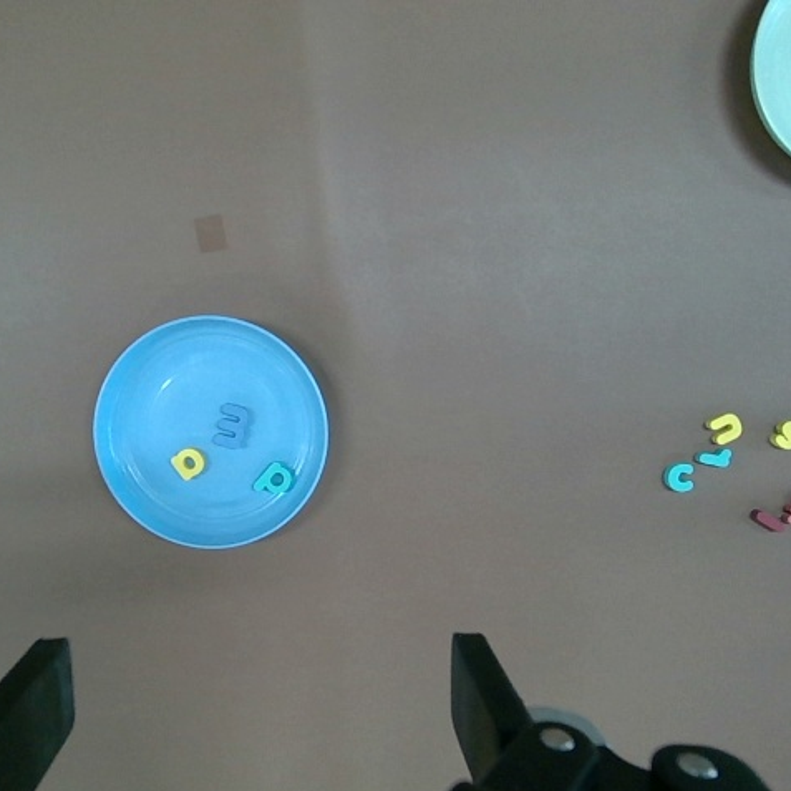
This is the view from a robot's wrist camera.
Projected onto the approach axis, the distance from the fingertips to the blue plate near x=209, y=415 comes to 39.5 centimeters.
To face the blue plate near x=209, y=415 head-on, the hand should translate 7.3 centimeters to the left and 1.9 centimeters up.
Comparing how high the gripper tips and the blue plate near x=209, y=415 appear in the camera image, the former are lower.
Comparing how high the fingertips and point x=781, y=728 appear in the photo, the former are higher.
